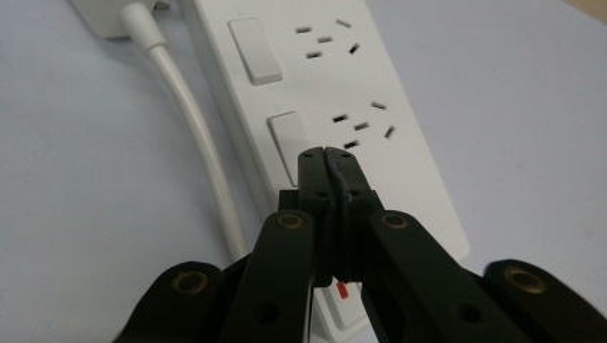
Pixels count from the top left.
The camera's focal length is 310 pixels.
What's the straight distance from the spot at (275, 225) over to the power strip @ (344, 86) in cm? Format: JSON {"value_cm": 9.0}
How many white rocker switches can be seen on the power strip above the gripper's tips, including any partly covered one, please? Two
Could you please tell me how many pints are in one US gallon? Eight pints
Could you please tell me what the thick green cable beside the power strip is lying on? The cable is white, on a pale surface.
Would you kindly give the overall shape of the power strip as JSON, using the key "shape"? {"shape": "rectangular"}
